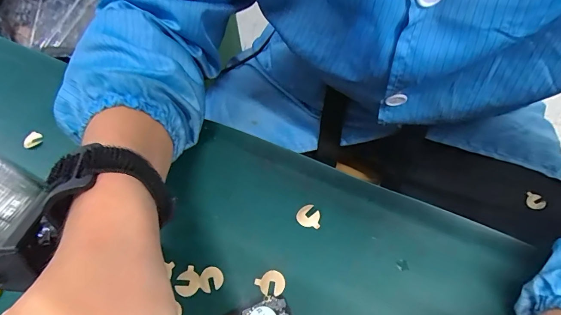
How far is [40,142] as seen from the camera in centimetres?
32.1

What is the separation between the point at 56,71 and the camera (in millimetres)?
447

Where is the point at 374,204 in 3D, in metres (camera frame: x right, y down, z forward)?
(0.075, 0.038, 0.270)

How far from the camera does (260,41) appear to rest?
0.55 metres

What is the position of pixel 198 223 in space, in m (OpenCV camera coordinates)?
(-0.064, 0.051, 0.262)

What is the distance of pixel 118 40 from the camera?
10.72 inches

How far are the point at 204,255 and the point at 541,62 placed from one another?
0.931 ft

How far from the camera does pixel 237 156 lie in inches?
11.76

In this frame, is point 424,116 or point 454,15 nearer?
point 454,15

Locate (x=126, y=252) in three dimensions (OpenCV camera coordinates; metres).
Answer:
(-0.064, 0.040, 0.142)

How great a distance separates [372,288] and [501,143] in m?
0.29

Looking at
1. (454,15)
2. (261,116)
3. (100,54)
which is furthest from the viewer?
(261,116)

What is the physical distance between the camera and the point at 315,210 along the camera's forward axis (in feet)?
0.87

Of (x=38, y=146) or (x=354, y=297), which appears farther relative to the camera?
(x=38, y=146)

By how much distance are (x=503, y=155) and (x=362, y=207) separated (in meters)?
0.25

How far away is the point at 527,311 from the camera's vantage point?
0.669ft

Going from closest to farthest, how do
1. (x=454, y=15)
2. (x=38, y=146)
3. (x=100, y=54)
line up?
(x=454, y=15), (x=100, y=54), (x=38, y=146)

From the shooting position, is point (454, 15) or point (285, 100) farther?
point (285, 100)

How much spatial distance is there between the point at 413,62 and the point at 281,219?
15.8 cm

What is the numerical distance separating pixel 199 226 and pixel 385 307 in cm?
14.5

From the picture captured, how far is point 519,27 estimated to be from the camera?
0.688 ft

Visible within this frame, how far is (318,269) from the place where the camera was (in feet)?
0.80

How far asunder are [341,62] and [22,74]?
1.242 ft
